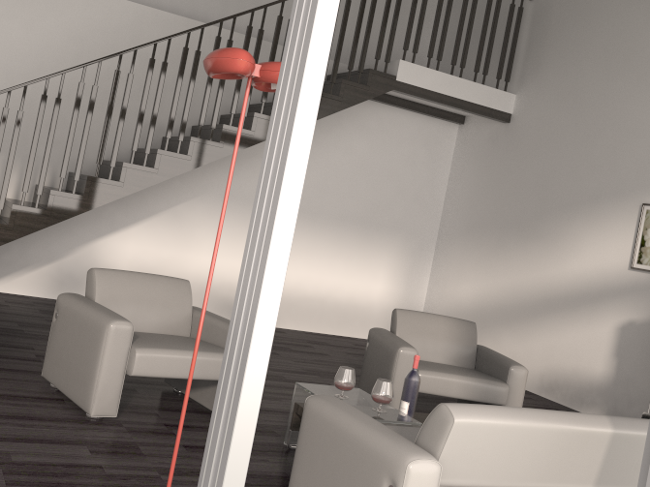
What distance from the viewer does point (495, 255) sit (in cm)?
916

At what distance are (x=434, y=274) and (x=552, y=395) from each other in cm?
248

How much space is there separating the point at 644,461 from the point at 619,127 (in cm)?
544

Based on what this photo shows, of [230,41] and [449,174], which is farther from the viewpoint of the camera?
[449,174]

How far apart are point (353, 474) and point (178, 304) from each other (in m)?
2.50

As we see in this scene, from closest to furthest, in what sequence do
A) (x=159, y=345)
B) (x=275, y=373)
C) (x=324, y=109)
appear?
(x=159, y=345) → (x=275, y=373) → (x=324, y=109)

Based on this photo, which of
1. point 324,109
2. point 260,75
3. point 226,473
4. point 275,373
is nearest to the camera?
point 226,473

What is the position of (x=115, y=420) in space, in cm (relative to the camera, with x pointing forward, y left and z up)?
(460, 110, -93)

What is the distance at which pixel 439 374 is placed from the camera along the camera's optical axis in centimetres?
564

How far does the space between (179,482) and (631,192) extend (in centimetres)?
524

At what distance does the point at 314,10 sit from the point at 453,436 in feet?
5.15

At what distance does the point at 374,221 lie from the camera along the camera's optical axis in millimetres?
9824

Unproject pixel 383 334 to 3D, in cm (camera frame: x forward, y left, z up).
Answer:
(610, -41, -64)

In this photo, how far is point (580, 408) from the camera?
7720 mm

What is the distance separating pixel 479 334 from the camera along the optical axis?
9.18 meters

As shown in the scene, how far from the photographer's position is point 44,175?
23.9 feet

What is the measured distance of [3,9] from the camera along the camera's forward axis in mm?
7922

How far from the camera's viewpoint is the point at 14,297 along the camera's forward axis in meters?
8.03

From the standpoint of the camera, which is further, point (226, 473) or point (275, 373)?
point (275, 373)

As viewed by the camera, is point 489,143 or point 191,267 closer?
point 191,267

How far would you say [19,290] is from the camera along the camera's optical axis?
827cm

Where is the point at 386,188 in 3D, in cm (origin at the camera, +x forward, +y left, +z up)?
(985, -70, 64)

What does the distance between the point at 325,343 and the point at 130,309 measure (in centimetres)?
404
